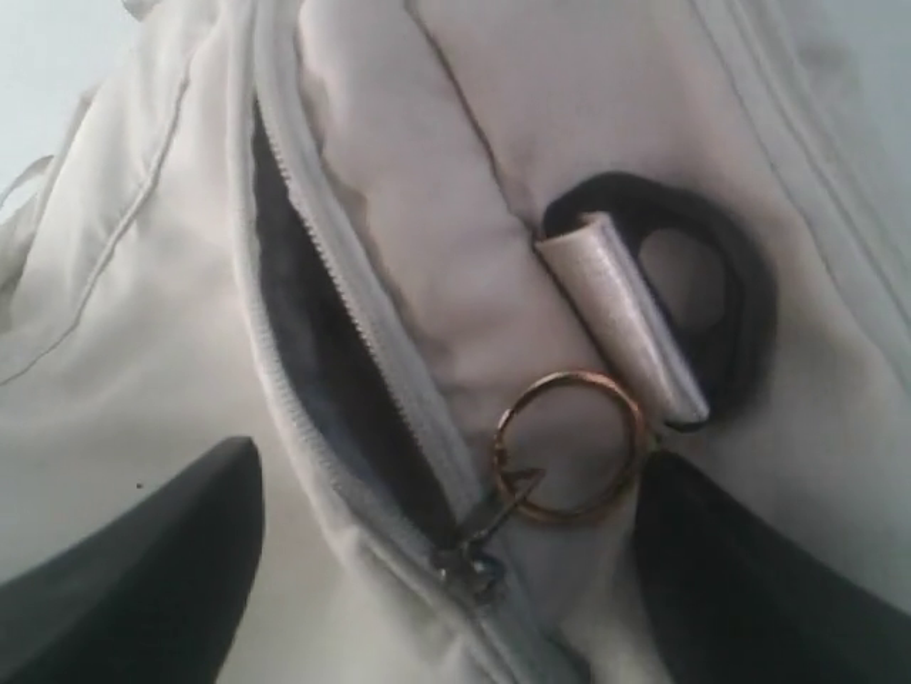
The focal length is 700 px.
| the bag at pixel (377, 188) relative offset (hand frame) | left 1.2cm, up 4.9cm, forward 2.1cm |
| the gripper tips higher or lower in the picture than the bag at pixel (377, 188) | lower |
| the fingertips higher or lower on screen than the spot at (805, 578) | higher |
